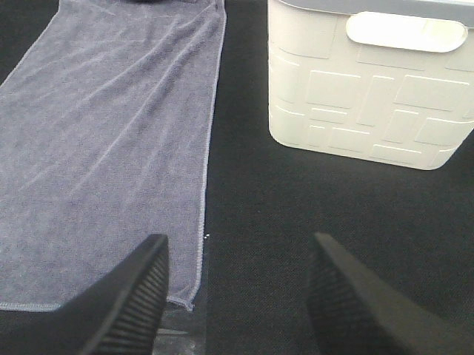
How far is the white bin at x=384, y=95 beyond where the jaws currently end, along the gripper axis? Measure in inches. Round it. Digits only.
10
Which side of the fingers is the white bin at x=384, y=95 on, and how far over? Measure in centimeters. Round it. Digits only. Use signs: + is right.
+15
